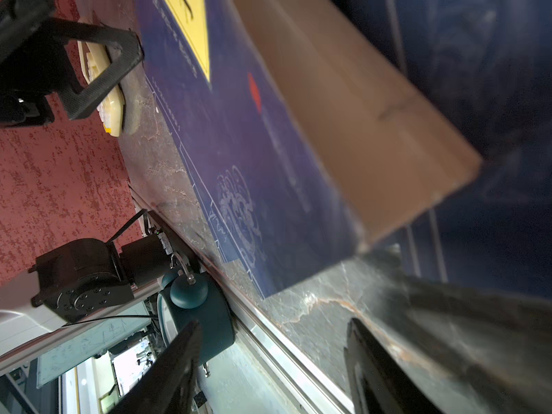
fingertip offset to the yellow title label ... left by 2.9 cm / up by 10.3 cm / forward by 3.7 cm
